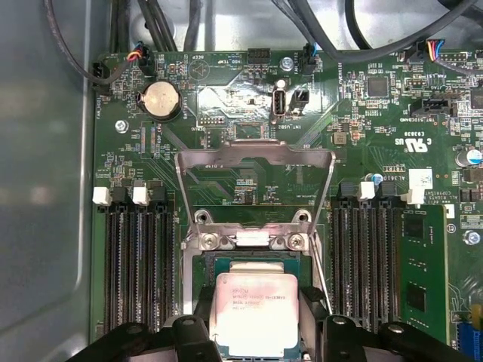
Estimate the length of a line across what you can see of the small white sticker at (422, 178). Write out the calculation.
Real span ≈ 1.3 cm
Opposite edges: (409, 179), (432, 178)
Apparent span = √((432 − 409)² + (179 − 178)²) = 23 px
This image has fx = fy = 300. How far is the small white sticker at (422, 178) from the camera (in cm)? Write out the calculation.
Distance = focal length × real span / apparent span = 300 × 1.3 / 23 = 17.0 cm
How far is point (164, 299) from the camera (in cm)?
16.4
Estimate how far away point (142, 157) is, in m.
0.17
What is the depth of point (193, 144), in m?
0.17
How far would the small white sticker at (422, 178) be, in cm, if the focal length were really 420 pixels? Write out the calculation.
Distance = focal length × real span / apparent span = 420 × 1.3 / 23 = 23.7 cm
